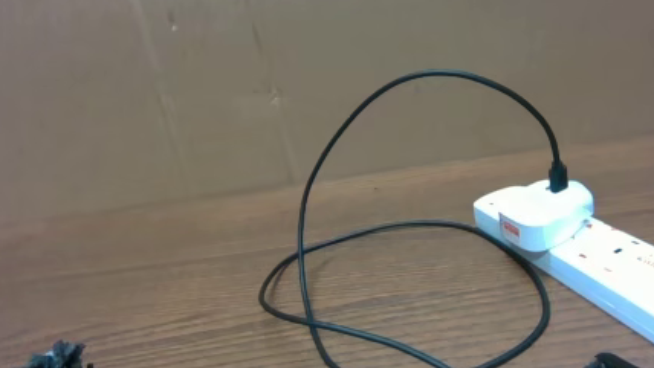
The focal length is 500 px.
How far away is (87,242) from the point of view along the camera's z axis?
0.64 metres

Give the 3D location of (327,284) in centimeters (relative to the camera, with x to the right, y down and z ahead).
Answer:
(0.1, 8.9, 43.7)

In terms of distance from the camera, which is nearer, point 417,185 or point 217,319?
point 217,319

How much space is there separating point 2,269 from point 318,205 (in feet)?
1.31

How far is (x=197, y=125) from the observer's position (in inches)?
25.51

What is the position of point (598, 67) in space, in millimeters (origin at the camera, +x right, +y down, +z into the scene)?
(305, -130, 545)

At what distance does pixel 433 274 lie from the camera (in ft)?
1.36

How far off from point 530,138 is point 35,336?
56.9 centimetres

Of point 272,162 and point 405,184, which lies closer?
point 405,184

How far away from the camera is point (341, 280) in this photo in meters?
0.44

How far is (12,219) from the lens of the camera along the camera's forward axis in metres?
0.76

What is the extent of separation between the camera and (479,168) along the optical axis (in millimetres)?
576

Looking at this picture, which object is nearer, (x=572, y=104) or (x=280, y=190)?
(x=572, y=104)

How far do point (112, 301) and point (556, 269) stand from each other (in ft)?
1.34

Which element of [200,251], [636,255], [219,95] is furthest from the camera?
[219,95]

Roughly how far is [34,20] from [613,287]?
678mm

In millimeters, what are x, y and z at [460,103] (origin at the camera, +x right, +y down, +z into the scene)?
(159, -96, 586)

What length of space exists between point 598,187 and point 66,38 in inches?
24.94

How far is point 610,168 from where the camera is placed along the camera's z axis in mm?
508

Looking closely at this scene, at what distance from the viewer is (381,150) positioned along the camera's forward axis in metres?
0.62

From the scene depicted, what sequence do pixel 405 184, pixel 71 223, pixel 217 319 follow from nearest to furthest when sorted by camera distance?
pixel 217 319 → pixel 405 184 → pixel 71 223

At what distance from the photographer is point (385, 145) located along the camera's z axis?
623mm

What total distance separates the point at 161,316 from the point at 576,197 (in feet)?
1.20
